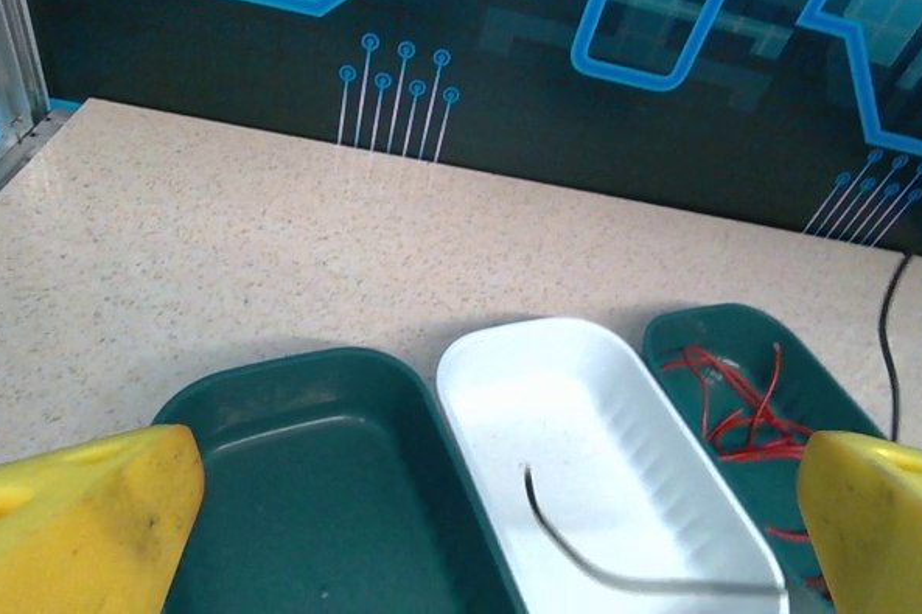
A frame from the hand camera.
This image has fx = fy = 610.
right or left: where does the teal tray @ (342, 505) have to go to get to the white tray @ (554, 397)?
right
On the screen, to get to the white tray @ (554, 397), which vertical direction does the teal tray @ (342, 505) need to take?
up
